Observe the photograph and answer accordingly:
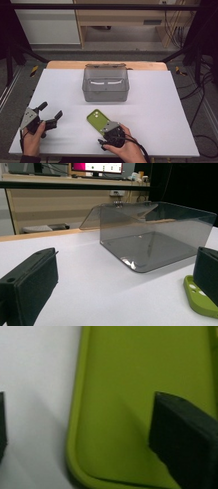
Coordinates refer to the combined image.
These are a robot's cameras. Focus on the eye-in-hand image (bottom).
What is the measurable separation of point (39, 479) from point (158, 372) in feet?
0.28

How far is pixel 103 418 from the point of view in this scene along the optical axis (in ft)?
0.41

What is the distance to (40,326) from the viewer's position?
13.4cm

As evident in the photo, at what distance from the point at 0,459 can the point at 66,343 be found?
7.7 centimetres

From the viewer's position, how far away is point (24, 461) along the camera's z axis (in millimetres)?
109

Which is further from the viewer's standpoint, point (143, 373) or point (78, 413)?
point (143, 373)

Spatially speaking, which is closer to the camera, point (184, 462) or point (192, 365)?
point (184, 462)

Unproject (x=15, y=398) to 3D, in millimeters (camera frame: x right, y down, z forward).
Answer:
(-47, -4, 117)

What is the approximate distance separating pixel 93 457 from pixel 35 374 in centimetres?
5.1

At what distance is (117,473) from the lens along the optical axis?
0.12m

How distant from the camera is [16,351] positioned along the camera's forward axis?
0.413ft

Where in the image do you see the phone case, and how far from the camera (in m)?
[150, 371], 0.141 m

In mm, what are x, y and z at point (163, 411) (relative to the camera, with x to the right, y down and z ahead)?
(18, 1, 91)

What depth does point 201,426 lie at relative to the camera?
3.01 inches

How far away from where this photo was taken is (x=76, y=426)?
0.378ft

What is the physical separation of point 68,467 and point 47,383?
4.3 centimetres

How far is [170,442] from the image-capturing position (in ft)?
0.29

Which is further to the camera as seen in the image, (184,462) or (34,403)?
(34,403)
